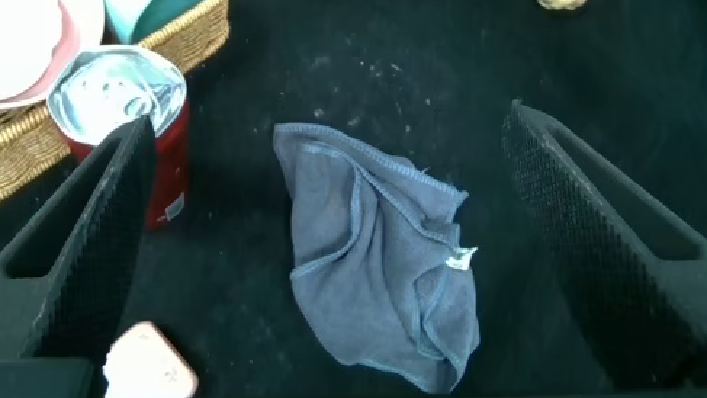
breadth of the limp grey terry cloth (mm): 113
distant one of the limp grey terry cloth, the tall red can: limp grey terry cloth
